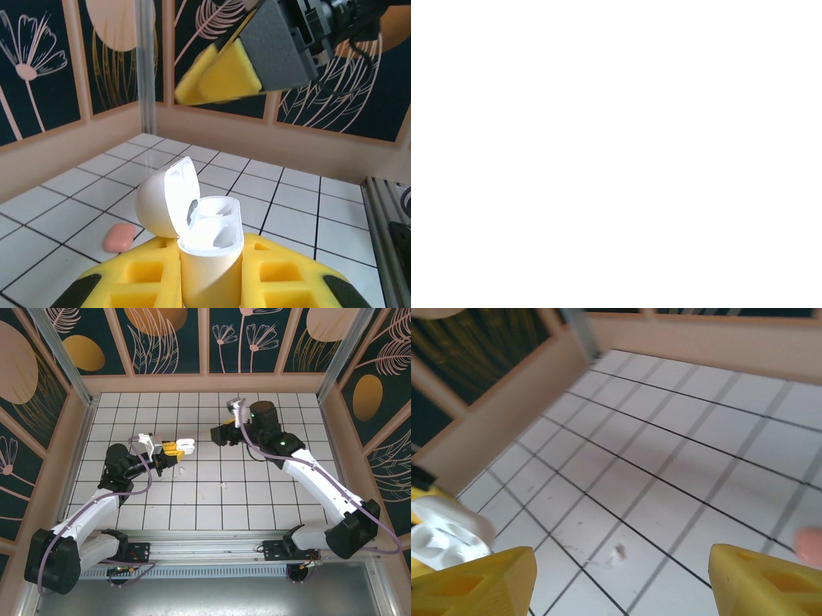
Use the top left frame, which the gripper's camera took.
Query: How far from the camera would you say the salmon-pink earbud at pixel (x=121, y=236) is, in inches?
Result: About 17.0 in
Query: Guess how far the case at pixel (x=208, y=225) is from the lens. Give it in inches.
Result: About 3.4 in
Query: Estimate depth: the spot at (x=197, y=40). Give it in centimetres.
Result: About 76.6 cm
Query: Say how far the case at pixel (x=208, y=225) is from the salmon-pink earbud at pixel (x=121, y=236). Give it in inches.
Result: About 15.4 in
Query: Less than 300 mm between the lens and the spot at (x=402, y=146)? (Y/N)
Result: N
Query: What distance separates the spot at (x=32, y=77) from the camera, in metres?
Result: About 0.534 m
